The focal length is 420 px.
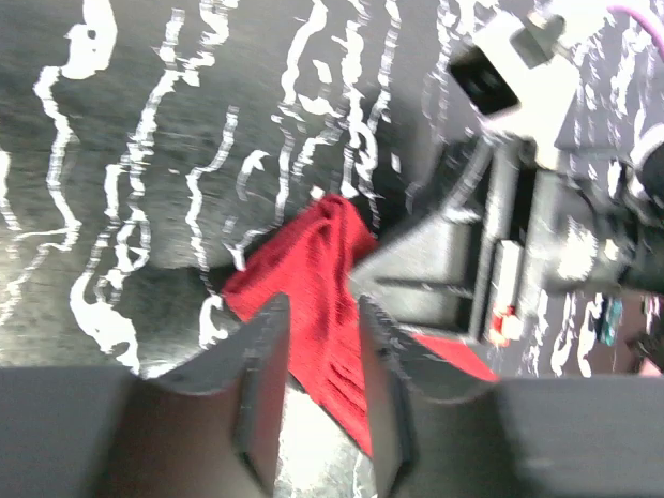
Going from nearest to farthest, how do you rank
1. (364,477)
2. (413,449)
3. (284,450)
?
1. (413,449)
2. (284,450)
3. (364,477)

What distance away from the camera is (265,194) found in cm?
21.6

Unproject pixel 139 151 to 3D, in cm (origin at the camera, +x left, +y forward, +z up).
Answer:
(8.6, 18.6, 4.3)

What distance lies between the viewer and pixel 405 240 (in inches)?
7.99

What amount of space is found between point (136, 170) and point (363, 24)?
0.157m

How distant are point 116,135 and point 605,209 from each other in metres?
0.237

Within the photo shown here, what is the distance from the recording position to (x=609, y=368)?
0.396 metres

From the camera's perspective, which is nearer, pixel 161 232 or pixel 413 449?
pixel 413 449

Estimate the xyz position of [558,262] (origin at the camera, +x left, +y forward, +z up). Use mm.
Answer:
(-111, 203, -7)

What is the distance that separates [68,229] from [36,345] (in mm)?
48

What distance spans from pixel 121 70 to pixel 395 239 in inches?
5.79

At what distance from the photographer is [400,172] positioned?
0.859 ft

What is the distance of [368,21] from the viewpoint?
249 millimetres

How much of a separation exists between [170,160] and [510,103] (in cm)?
17.4

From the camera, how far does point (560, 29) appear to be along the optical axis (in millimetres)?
194

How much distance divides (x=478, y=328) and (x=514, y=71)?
126 millimetres

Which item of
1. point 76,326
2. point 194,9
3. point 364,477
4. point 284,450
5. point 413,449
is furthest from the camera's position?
point 364,477

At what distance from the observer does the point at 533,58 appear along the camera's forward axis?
0.197m

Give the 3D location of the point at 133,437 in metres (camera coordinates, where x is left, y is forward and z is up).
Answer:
(0.018, 0.038, -0.017)

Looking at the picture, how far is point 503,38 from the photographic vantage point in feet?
0.644

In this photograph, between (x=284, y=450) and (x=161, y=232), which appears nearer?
(x=161, y=232)

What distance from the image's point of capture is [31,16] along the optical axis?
6.52 inches

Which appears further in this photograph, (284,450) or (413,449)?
(284,450)
